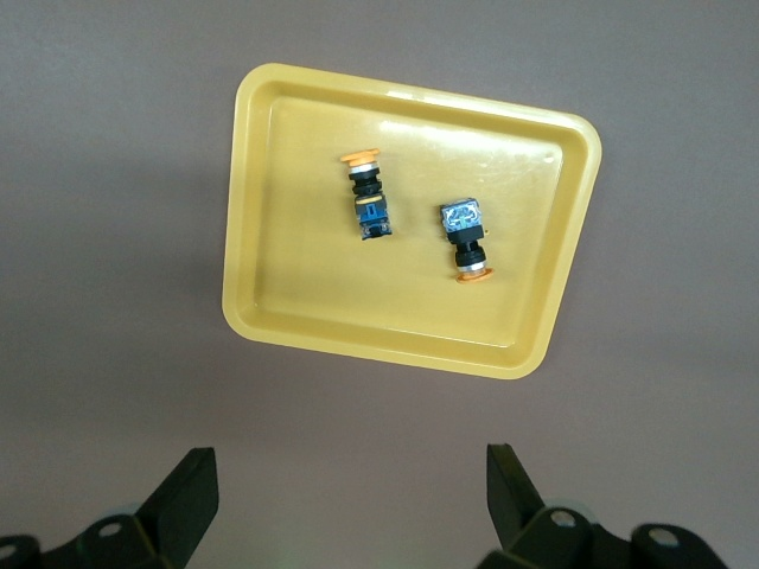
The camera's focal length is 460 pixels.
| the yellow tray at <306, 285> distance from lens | 482 millimeters |
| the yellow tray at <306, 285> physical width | 328 millimeters |
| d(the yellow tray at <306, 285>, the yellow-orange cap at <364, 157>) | 149 millimeters |
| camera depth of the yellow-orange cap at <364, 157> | 413 millimeters |
